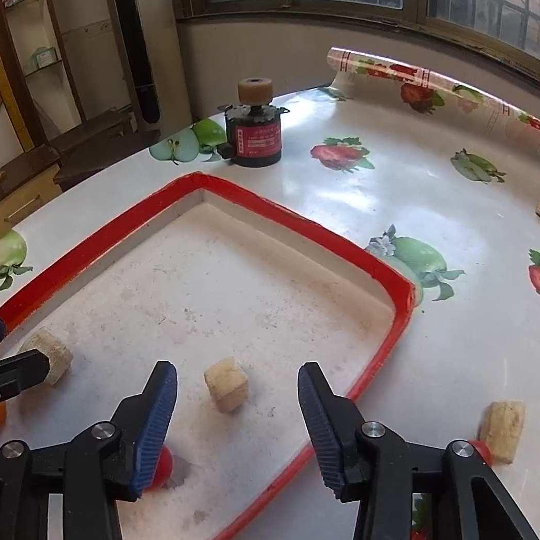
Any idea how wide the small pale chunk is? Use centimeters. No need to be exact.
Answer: About 2 cm.
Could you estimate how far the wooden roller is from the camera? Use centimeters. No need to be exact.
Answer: About 26 cm.
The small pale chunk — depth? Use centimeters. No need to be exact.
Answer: About 15 cm.
